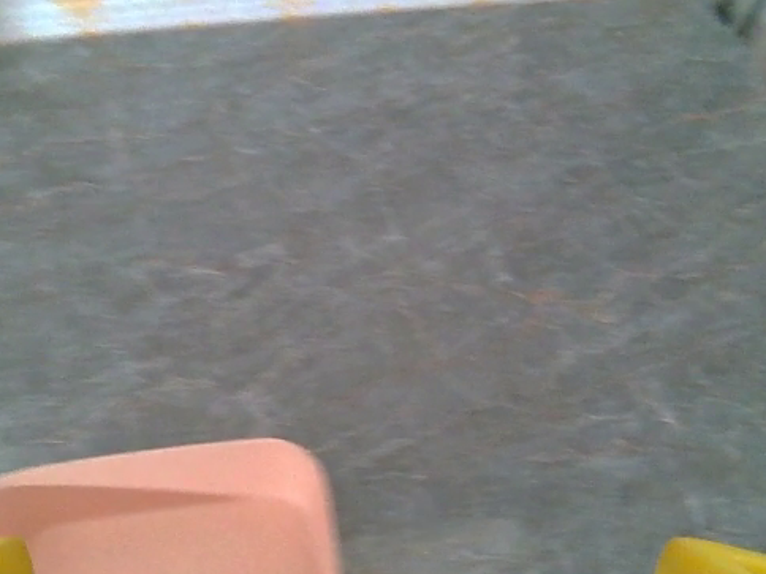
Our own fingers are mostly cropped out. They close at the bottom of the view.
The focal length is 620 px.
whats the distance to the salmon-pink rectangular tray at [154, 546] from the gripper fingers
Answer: 0.178 m
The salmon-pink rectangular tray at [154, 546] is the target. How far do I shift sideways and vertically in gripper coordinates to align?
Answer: left: 0.076 m / down: 0.111 m
